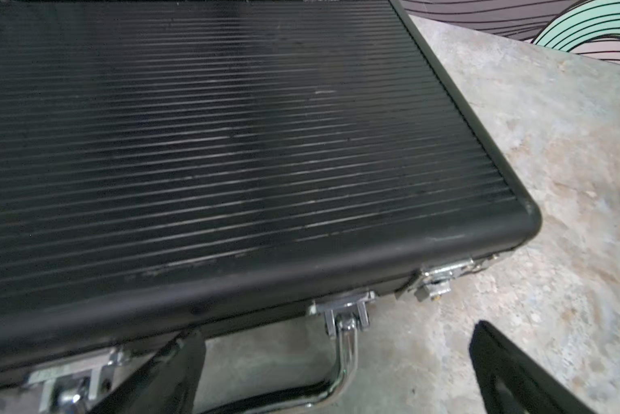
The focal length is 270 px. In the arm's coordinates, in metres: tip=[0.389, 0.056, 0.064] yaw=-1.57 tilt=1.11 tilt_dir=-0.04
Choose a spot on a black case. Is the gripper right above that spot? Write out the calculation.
Black case: pixel (217, 160)
Where the gripper would land: (332, 342)
Offset right in the image ~ -0.058 m
Offset up in the image ~ 0.066 m
Image right, in the arm's axes = (cos(yaw), sin(yaw)) = (cos(-1.57), sin(-1.57)) = (0.001, -1.000)
Image up, in the arm's axes = (-sin(yaw), cos(yaw)) = (1.000, 0.001)
Move = offset right * image right + offset up * image up = -0.058 * (0.001, -1.000) + 0.066 * (1.000, 0.001) = (0.066, 0.058) m
Target = tip + move = (0.389, 0.056) + (0.066, 0.058) = (0.455, 0.114) m
Distance to move = sqrt(0.066**2 + 0.058**2) = 0.088 m
Lined up (within 0.02 m)? 0.088 >= 0.02, so no
